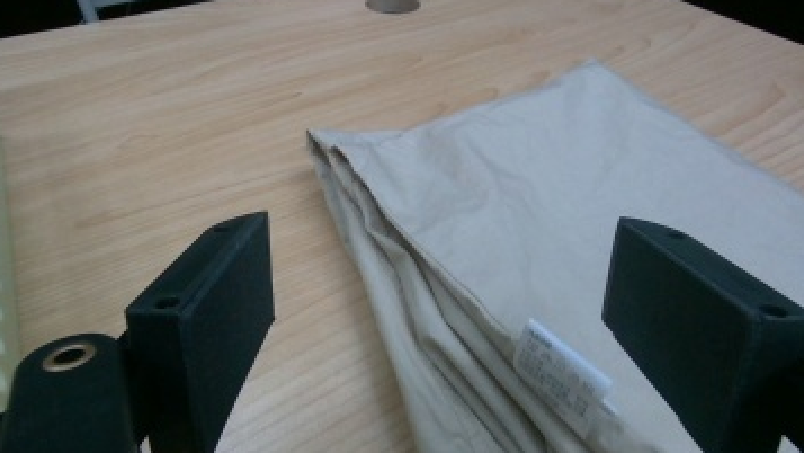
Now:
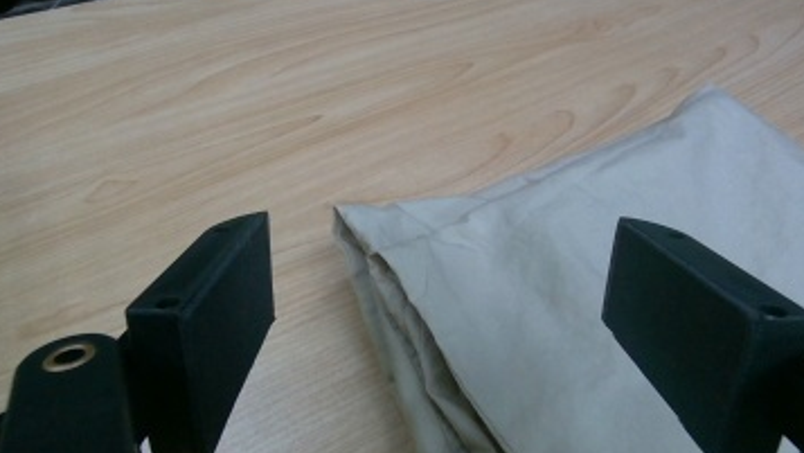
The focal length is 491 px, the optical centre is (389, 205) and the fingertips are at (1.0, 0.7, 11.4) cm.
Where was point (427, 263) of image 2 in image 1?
[369, 155]
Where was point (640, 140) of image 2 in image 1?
[531, 90]
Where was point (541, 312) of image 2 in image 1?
[447, 183]
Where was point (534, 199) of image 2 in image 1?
[448, 121]
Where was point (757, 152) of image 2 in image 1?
[615, 98]
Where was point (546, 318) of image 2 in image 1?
[450, 187]
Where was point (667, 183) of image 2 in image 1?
[545, 114]
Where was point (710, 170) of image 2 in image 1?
[579, 107]
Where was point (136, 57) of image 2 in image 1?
[154, 56]
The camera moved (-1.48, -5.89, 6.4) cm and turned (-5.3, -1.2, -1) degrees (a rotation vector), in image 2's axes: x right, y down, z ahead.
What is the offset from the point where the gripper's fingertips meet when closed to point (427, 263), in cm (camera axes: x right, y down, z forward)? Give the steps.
Same point in image 1: (369, 155)
Lens distortion: small
With the camera's turn undone = (369, 155) rotated by (5.3, 1.2, 1) degrees = (380, 108)
Shift in y = 108 - 263 = -155 px
Pixels from centre = 108 - 205 = -97 px
Depth = (focal length × move down - pixels from centre × move ahead) / shift = (491 × (-5.89) - (-97) × 6.4) / (-155) = (-2891.99 - (-620.8)) / (-155) = -2271.19 / (-155) = 14.7 cm
Right of the camera = (x - centre x) × depth / focal length = (427 - 389) × 14.7 / 491 = 1.1 cm
Down from the camera = (y - centre y) × depth / focal length = (263 - 205) × 14.7 / 491 = 1.7 cm
Offset = (right, down, depth) - fingertips = (1.1, 1.7, 14.7) - (1.0, 0.7, 11.4) = (0.1, 1.0, 3.3) cm
Between the fingers? no
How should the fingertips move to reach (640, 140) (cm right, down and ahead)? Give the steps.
Same point in image 1: (531, 90)
Lens distortion: small
With the camera's turn undone = (531, 90) rotated by (5.3, 1.2, 1) degrees = (549, 43)
Shift in y = 43 - 140 = -97 px
Pixels from centre = 43 - 205 = -162 px
Depth = (focal length × move down - pixels from centre × move ahead) / shift = (491 × (-5.89) - (-162) × 6.4) / (-97) = (-2891.99 - (-1036.8)) / (-97) = -1855.19 / (-97) = 19.1 cm
Right of the camera = (x - centre x) × depth / focal length = (640 - 389) × 19.1 / 491 = 9.8 cm
Down from the camera = (y - centre y) × depth / focal length = (140 - 205) × 19.1 / 491 = -2.5 cm
Offset = (right, down, depth) - fingertips = (9.8, -2.5, 19.1) - (1.0, 0.7, 11.4) = (8.8, -3.2, 7.7) cm
Between the fingers? no
